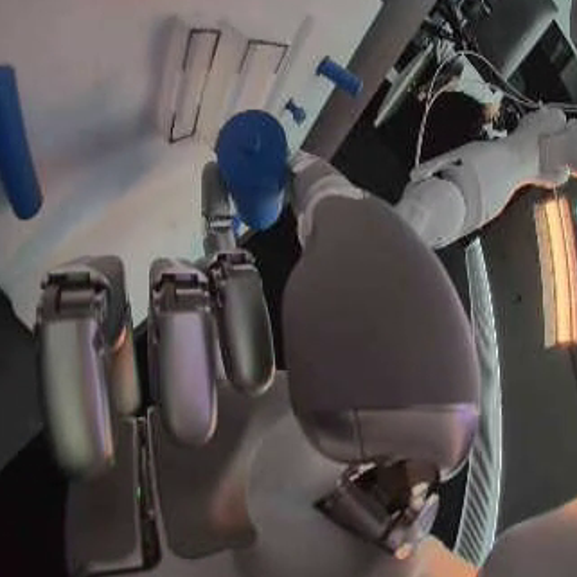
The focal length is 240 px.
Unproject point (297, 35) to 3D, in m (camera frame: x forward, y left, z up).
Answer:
(0.143, -0.010, 0.154)

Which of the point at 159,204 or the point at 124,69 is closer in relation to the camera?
the point at 124,69

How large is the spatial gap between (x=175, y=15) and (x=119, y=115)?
0.047 metres

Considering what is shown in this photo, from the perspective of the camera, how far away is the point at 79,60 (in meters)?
0.051

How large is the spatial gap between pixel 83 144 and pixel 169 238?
14.0 cm

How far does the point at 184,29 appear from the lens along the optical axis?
73 millimetres

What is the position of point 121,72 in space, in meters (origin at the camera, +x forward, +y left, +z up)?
(0.071, 0.073, 0.072)

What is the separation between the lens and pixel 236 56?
10.0cm

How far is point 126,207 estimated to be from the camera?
135 mm

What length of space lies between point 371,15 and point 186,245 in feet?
1.045

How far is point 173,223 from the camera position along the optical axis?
0.203 m

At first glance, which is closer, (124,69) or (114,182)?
(124,69)

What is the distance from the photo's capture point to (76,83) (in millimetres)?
56

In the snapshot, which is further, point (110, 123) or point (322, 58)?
point (322, 58)

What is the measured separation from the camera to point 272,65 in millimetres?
127

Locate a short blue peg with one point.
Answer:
[252,160]

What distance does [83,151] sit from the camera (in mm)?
81

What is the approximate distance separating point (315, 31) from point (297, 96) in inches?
2.45
